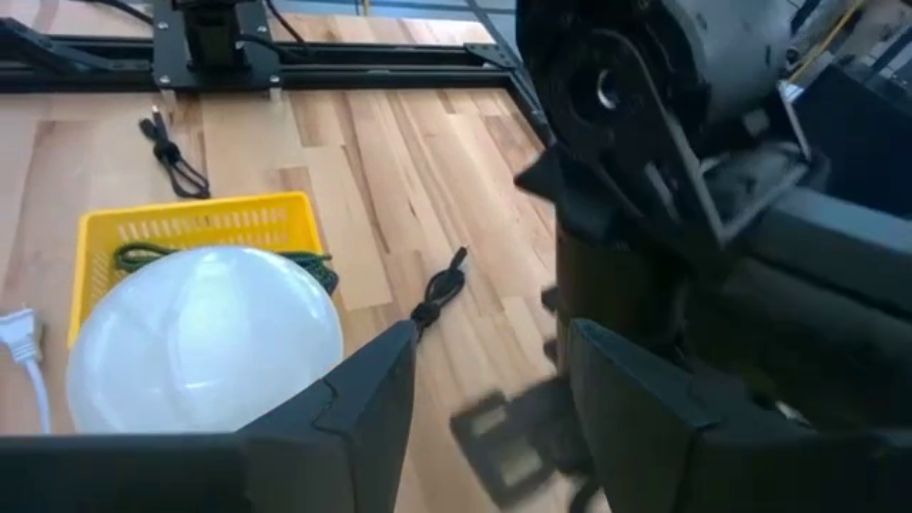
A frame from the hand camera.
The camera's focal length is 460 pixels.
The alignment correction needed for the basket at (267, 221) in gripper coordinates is 0.163 m to the left and 0.048 m down.
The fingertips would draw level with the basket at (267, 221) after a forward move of 0.266 m.
